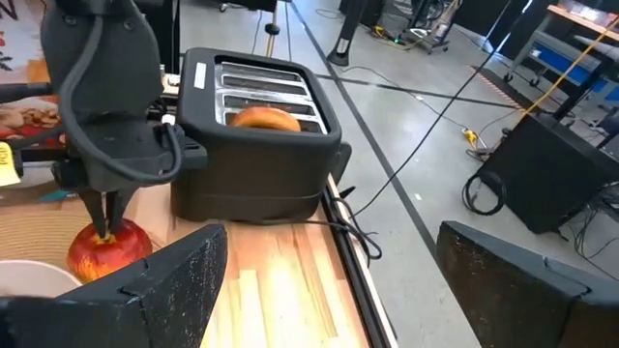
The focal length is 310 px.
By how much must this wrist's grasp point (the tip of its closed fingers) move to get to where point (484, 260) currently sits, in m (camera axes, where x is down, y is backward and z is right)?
(0.004, 0.024, 0.038)

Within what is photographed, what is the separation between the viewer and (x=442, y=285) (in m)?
1.565

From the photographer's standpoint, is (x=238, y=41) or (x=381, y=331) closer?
(x=381, y=331)

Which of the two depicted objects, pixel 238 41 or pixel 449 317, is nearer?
pixel 449 317

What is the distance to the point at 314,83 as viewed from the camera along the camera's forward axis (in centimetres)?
53.6

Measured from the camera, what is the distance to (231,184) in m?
0.417

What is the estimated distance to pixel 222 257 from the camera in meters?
0.101

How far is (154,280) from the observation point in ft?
0.211

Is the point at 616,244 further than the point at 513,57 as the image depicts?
No

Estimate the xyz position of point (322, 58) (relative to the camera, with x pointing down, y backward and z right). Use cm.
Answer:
(-124.7, -331.7, 17.0)

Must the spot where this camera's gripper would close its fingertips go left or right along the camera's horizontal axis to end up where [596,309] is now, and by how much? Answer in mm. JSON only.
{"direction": "right", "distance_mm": 42}

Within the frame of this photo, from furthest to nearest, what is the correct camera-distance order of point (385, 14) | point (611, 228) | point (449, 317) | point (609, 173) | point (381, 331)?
point (385, 14) > point (611, 228) > point (609, 173) > point (449, 317) > point (381, 331)

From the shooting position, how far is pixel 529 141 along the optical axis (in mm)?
2032

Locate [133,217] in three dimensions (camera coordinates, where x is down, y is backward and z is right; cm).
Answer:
(5.9, -44.2, -24.4)

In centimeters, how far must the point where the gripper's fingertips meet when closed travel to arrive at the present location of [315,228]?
41.9

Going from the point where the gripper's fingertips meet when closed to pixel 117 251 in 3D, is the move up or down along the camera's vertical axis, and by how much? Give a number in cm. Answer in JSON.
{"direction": "down", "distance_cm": 5.8}

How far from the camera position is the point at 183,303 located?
0.076 meters

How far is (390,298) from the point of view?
1.426 metres

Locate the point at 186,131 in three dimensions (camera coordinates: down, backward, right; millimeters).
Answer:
(-52, -365, -140)

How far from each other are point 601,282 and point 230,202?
41.3cm

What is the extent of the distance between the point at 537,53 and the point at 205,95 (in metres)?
5.185

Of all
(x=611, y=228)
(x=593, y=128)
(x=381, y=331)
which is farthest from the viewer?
(x=593, y=128)

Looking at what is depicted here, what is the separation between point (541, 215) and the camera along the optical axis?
6.596 feet

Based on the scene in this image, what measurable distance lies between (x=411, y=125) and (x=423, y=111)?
40.4cm

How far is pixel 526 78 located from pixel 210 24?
4467 millimetres

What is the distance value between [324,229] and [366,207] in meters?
1.337

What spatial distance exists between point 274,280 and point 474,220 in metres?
1.928
